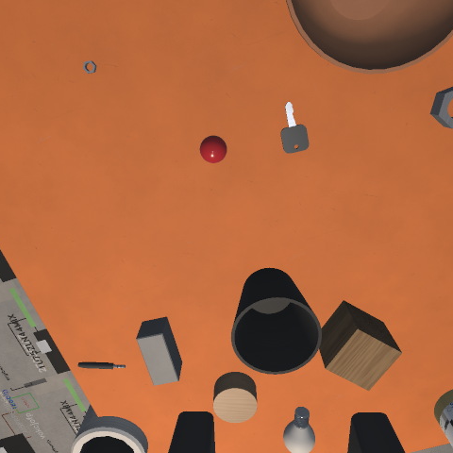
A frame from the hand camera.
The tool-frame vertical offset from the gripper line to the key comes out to 4 cm up.
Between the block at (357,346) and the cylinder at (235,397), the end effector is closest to the block.
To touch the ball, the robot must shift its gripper 4 cm to the left, 3 cm up and 28 cm forward.
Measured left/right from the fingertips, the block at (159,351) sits 10 cm to the left.
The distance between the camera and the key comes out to 38 cm.
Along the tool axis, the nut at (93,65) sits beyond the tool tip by 30 cm.
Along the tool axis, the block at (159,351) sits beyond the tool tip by 27 cm.
